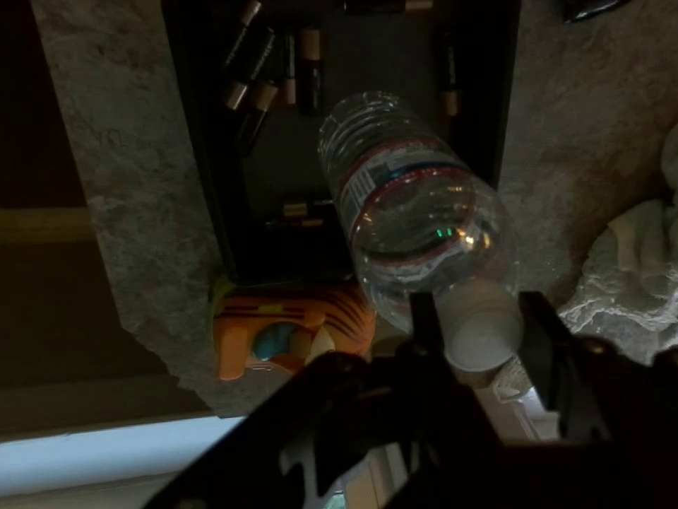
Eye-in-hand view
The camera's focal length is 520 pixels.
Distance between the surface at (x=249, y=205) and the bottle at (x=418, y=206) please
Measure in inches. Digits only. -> 7.0
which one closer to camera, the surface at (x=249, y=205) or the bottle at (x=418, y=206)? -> bottle at (x=418, y=206)
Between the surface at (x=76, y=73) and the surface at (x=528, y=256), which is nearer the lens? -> surface at (x=76, y=73)
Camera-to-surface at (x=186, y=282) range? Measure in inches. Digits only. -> 15.0
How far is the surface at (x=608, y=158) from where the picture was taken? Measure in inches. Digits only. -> 14.6
